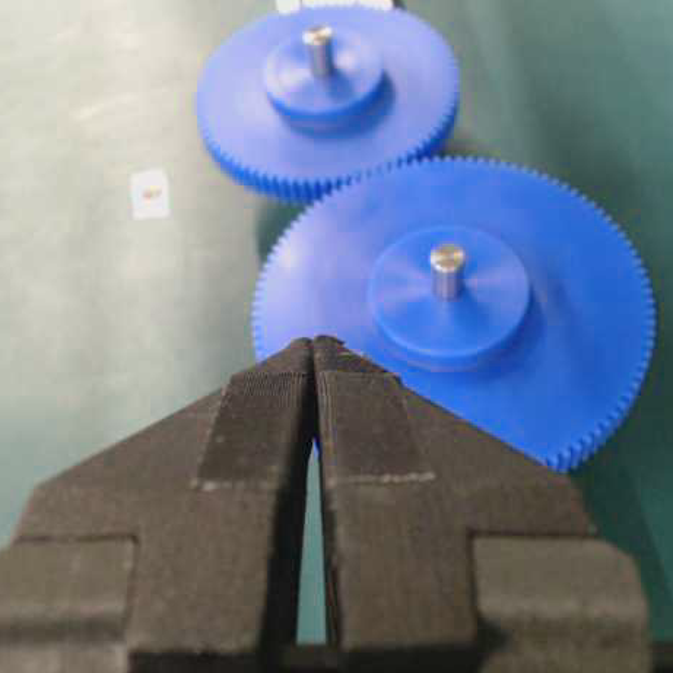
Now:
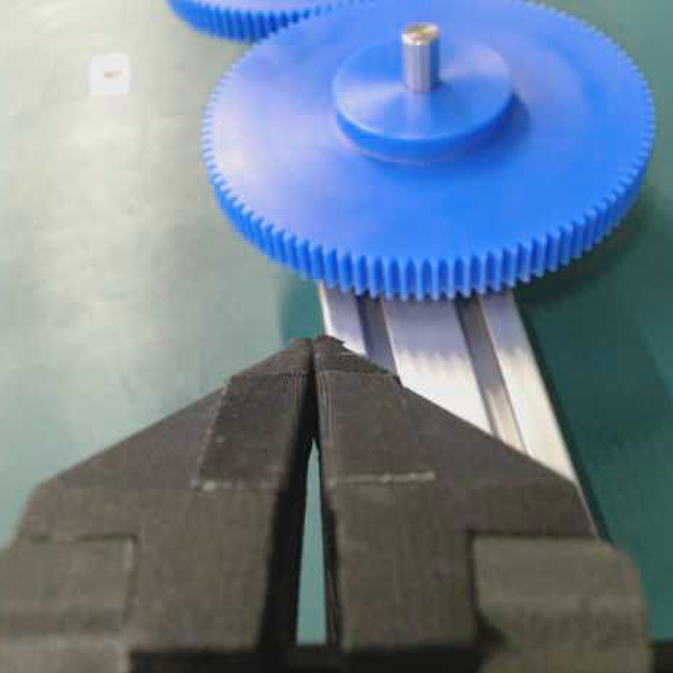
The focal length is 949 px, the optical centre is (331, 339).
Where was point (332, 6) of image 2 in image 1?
[361, 175]
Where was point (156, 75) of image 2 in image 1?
[193, 195]
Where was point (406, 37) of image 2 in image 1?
[435, 260]
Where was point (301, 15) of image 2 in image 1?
[334, 185]
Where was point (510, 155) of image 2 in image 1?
[527, 362]
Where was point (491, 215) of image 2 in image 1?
[510, 430]
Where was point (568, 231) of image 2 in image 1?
[577, 449]
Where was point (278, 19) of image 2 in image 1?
[312, 186]
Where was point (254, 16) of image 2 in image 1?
[290, 182]
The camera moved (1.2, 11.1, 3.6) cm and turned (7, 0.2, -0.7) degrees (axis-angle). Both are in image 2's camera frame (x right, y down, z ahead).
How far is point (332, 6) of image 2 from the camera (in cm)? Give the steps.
Match in image 1: (361, 175)
Lens distortion: small
Corrected for the turn = (361, 175) rotated by (-7, -0.2, 0.7) degrees = (359, 293)
Parallax in y = 293 - 6 = 287 px
Pixels from centre = 293 - 339 = -46 px
Depth = (focal length × move down - pixels from centre × move ahead) / parallax = (949 × 11.1 - (-46) × 3.6) / 287 = (10533.9 - (-165.6)) / 287 = 10699.5 / 287 = 37.3 cm
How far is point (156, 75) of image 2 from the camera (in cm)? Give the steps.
Match in image 1: (193, 195)
Lens distortion: small
Corrected for the turn = (193, 195) rotated by (-7, -0.2, 0.7) degrees = (192, 310)
Parallax in y = 310 - 75 = 235 px
Pixels from centre = 310 - 339 = -29 px
Depth = (focal length × move down - pixels from centre × move ahead) / parallax = (949 × 11.1 - (-29) × 3.6) / 235 = (10533.9 - (-104.4)) / 235 = 10638.3 / 235 = 45.3 cm
